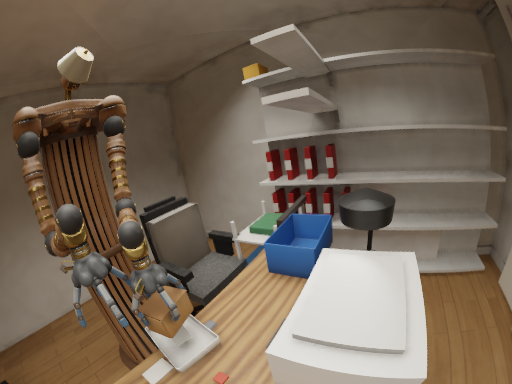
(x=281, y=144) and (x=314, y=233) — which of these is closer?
(x=314, y=233)

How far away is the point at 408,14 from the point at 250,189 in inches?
111.07

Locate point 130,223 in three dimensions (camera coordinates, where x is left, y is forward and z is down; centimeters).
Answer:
(34.3, 48.8, 8.6)

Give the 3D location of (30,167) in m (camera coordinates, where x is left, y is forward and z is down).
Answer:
(0.927, 0.475, -0.101)

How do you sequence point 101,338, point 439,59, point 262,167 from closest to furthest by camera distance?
point 439,59 → point 101,338 → point 262,167

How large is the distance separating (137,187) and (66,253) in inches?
91.73

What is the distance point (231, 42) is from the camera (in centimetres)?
199.8

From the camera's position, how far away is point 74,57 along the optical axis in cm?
53.4

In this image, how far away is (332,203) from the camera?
1.952 metres

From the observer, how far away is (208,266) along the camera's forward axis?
1553 millimetres

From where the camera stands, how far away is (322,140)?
6.373ft

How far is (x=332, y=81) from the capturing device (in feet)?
5.469

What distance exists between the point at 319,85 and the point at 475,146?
1700 mm

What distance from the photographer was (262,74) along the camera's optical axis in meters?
1.713

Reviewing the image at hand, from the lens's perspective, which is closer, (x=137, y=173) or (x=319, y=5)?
(x=319, y=5)

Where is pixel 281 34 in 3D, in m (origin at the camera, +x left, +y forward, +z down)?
(-0.137, 0.879, -0.847)

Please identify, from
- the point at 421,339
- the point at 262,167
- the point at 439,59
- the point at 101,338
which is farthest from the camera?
the point at 262,167

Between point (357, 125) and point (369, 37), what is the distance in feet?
3.123

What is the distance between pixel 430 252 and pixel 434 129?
3.902 ft

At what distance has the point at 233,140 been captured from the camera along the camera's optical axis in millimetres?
2579

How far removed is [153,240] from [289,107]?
4.390 feet

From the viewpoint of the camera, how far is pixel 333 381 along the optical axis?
0.294 m
